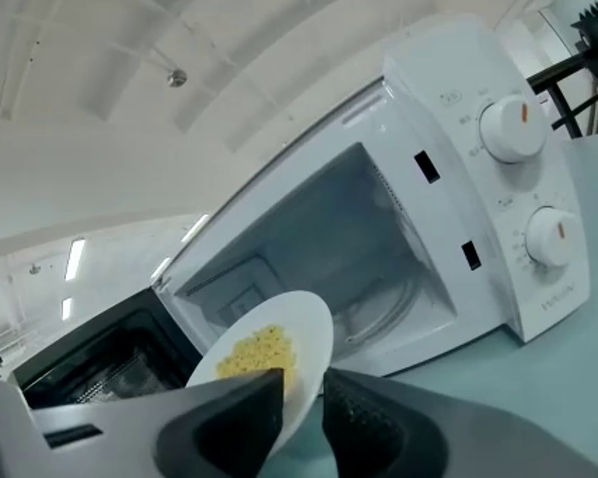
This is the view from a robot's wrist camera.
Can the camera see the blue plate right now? No
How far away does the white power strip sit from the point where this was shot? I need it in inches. There isn't a white power strip in this view.
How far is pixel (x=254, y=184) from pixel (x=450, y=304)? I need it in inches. About 8.5 inches.
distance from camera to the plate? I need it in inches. The plate sits about 5.0 inches away.
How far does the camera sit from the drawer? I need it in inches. I don't see any drawer in this image.
